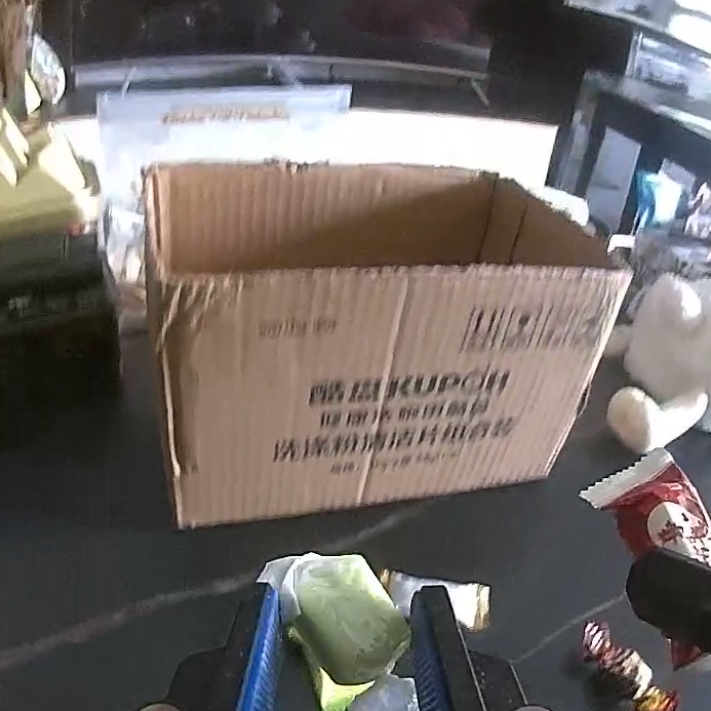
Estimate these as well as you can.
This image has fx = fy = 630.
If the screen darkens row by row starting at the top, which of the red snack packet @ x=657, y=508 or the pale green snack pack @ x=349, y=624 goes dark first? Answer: The red snack packet
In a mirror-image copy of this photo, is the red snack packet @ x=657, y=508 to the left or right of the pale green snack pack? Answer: Left
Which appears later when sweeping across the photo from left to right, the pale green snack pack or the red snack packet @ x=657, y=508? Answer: The red snack packet
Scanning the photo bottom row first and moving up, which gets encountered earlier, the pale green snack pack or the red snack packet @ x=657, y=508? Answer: The pale green snack pack
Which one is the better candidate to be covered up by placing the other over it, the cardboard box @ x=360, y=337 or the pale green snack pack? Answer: The pale green snack pack
